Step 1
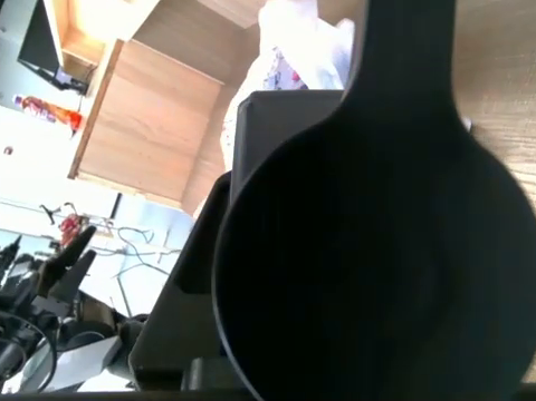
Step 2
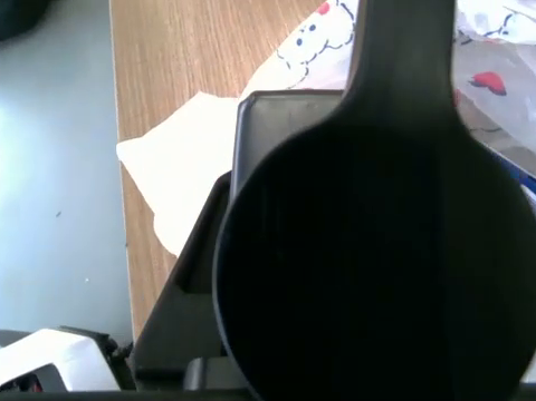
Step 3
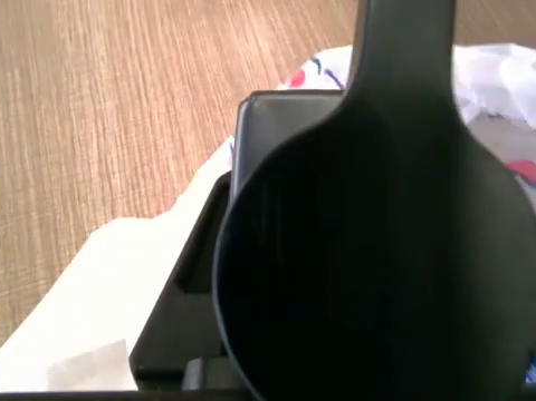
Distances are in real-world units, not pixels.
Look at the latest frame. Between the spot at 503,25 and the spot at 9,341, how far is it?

~37 cm

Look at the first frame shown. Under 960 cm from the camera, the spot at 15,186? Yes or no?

Yes

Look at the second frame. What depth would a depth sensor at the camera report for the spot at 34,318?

The spot at 34,318 sits about 106 cm away.

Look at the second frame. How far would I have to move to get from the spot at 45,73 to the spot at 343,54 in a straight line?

About 152 cm, straight-line.

